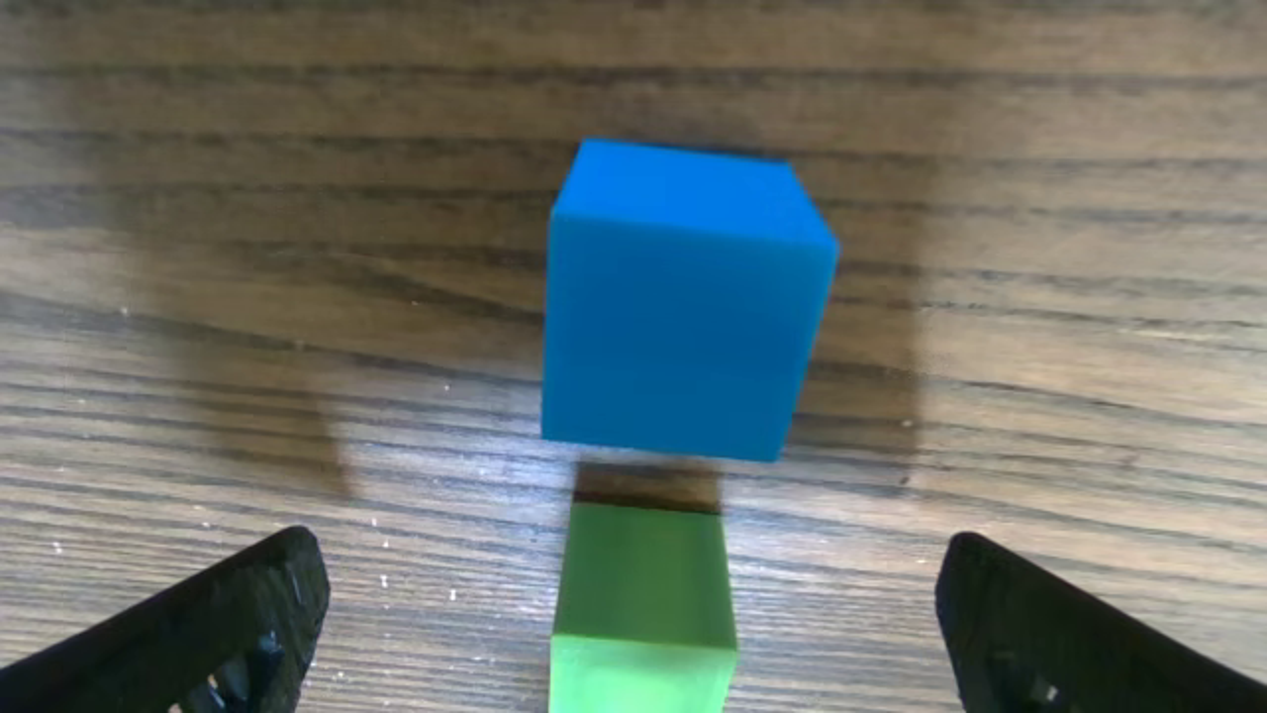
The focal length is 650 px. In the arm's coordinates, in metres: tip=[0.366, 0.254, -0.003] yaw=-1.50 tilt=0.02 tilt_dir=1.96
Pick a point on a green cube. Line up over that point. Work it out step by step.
Green cube: at (644, 607)
Spot straight below the gripper: (632, 562)
Offset right in the image ≈ 0.002 m
Offset up in the image ≈ -0.002 m
Image right, in the arm's axes = (cos(yaw), sin(yaw)) = (cos(-1.50), sin(-1.50)) = (0.071, -0.997)
Image up, in the arm's axes = (-sin(yaw), cos(yaw)) = (0.997, 0.071)
Move = offset right × image right + offset up × image up = 0.002 × (0.071, -0.997) + (-0.002) × (0.997, 0.071) = (-0.002, -0.002) m
New position = tip + move = (0.366, 0.254) + (-0.002, -0.002) = (0.364, 0.252) m
Length of the move = √((-0.002)² + (-0.002)²) = 0.003 m
Lined up to begin with (within 0.02 m)? 0.003 < 0.02, so yes
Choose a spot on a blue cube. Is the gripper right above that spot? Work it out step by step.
Blue cube: at (682, 298)
Spot straight below the gripper: (632, 562)
Offset right in the image ≈ 0.004 m
Offset up in the image ≈ 0.049 m
Image right, in the arm's axes = (cos(yaw), sin(yaw)) = (cos(-1.50), sin(-1.50)) = (0.071, -0.997)
Image up, in the arm's axes = (-sin(yaw), cos(yaw)) = (0.997, 0.071)
Move = offset right × image right + offset up × image up = 0.004 × (0.071, -0.997) + 0.049 × (0.997, 0.071) = (0.049, -0.001) m
New position = tip + move = (0.366, 0.254) + (0.049, -0.001) = (0.415, 0.253) m
Length of the move = √(0.049² + (-0.001)²) = 0.049 m
Lined up (within 0.02 m)? 0.049 ≥ 0.02, so no
